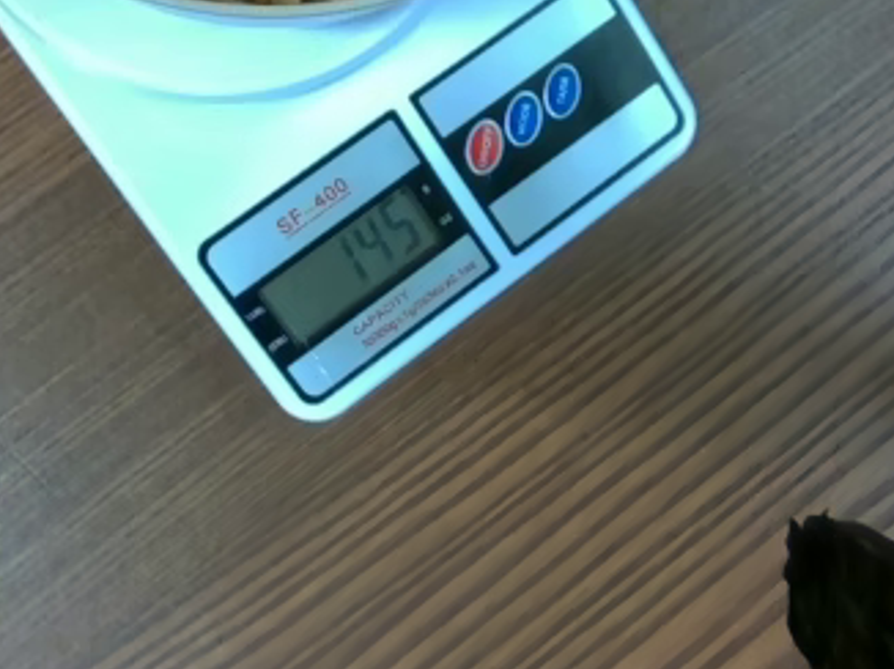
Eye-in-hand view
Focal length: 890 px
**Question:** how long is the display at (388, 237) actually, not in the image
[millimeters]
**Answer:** ~51 mm

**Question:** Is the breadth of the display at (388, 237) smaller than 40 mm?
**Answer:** yes

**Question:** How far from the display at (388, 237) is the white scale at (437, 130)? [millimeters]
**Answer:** ~33 mm

